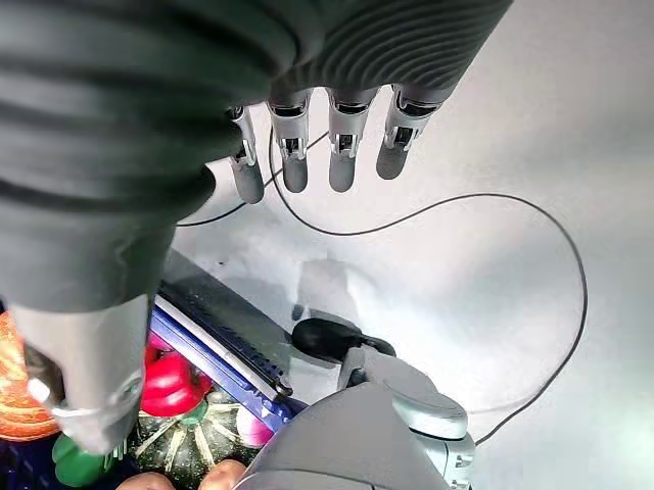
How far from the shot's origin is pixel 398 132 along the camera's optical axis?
149mm

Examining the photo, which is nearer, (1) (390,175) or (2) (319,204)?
(1) (390,175)

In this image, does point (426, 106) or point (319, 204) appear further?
point (319, 204)

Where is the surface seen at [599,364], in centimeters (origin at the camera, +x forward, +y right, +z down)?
(56.6, 50.9, 18.4)

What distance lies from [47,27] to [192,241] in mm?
639

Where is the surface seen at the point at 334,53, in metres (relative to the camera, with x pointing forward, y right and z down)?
(0.074, 0.006, -0.047)

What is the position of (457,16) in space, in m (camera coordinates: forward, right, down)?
(0.070, 0.032, -0.053)

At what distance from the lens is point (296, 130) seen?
0.508 ft

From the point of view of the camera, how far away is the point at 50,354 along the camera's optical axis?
6.3 cm

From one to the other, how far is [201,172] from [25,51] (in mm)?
27

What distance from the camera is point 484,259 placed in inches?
22.99

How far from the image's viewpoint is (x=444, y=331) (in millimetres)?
599

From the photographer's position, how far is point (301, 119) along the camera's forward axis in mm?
148

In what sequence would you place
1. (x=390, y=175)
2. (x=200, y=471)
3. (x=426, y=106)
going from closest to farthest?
(x=426, y=106)
(x=390, y=175)
(x=200, y=471)

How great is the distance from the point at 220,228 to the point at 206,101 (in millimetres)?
606

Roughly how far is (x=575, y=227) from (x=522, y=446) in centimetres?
40.7

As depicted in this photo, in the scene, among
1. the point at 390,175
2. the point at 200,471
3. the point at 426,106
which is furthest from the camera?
the point at 200,471

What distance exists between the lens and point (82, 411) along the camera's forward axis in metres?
0.076

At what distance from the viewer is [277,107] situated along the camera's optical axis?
0.441 feet

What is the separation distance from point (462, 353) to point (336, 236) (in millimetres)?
317

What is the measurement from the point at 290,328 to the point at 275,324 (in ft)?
0.103

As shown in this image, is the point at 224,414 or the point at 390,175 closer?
the point at 390,175

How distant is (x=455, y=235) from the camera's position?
58.7 centimetres
